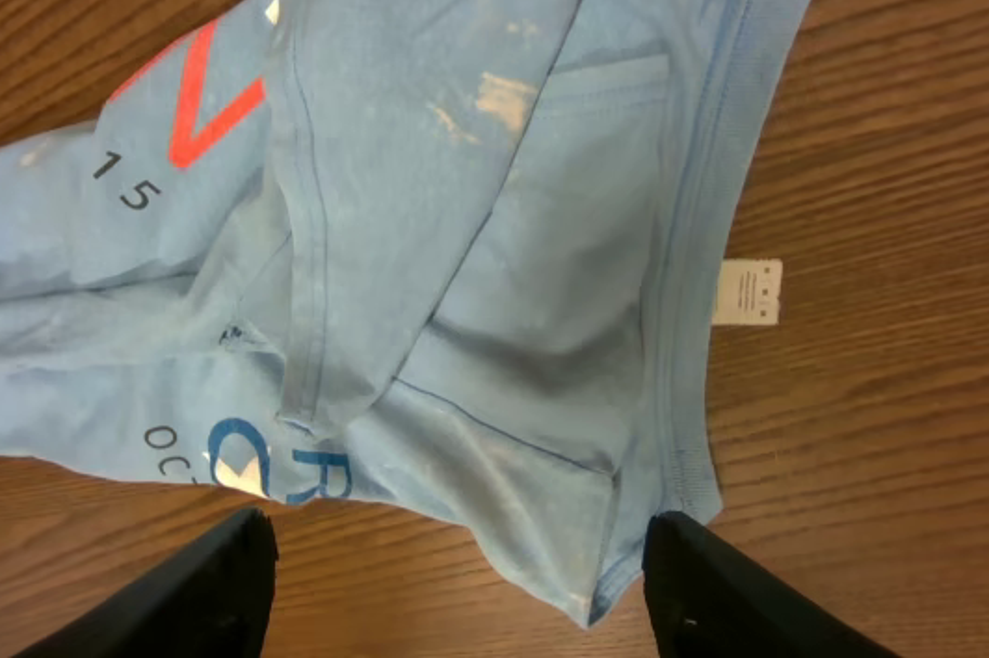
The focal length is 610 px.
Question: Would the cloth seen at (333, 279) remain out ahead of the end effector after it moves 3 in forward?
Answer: Yes

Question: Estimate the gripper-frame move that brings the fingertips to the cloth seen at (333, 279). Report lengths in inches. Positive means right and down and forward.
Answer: [-2.1, 0.8, 6.7]

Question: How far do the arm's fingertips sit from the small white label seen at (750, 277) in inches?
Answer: 7.4

